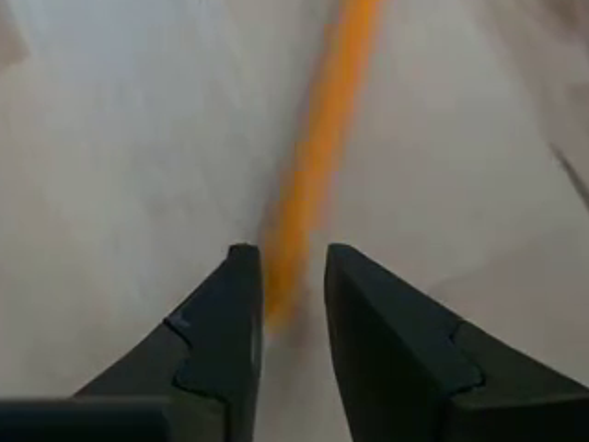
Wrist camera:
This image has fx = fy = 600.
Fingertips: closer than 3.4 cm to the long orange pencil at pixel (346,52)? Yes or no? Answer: no
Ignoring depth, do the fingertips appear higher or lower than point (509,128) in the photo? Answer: lower
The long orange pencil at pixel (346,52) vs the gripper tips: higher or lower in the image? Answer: higher
